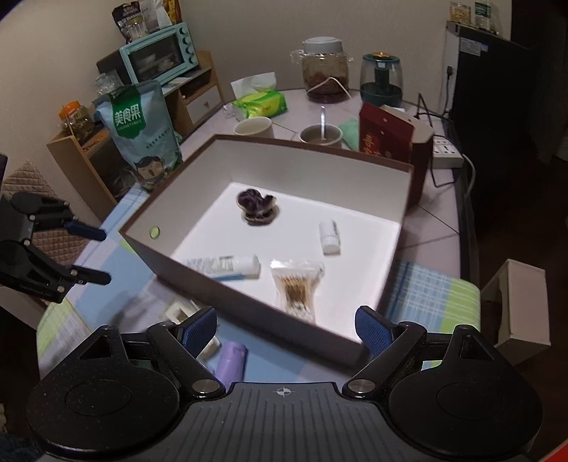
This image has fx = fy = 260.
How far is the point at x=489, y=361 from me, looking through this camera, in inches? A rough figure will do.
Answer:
2 in.
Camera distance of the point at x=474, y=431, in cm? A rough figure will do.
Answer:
3 cm.
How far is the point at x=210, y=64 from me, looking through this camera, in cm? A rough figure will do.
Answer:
119 cm.
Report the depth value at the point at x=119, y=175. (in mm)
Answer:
1100 mm.
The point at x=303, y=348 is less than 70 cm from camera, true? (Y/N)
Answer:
Y.
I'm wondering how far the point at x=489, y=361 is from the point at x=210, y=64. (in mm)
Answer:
1617 mm.
